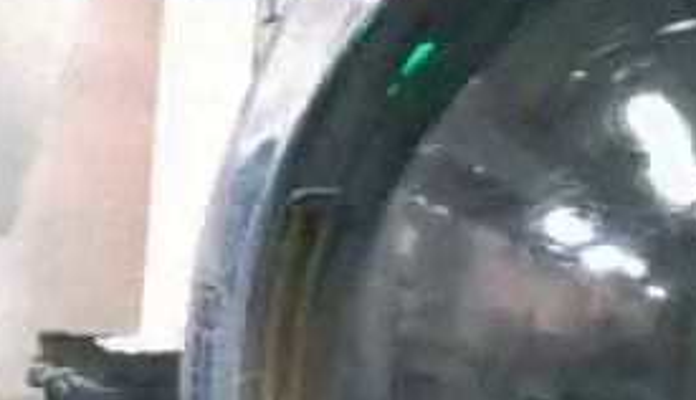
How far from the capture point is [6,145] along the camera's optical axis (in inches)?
62.61

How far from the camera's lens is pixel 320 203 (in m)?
0.441

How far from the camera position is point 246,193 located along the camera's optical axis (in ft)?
1.433

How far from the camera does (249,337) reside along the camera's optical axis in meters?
0.437

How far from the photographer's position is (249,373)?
0.437 metres

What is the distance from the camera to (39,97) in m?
1.627

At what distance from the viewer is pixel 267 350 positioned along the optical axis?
44.3 cm

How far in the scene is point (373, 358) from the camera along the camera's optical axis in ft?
1.500

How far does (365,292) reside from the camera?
457 millimetres

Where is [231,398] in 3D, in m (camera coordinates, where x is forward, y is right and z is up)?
(0.435, -0.061, -0.104)

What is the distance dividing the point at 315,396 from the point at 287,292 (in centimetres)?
6.1

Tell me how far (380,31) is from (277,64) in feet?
0.196

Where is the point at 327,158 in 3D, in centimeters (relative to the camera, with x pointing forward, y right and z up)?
(43.3, -1.0, 2.0)

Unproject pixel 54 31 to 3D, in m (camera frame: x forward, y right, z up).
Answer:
(1.625, -0.535, 0.301)
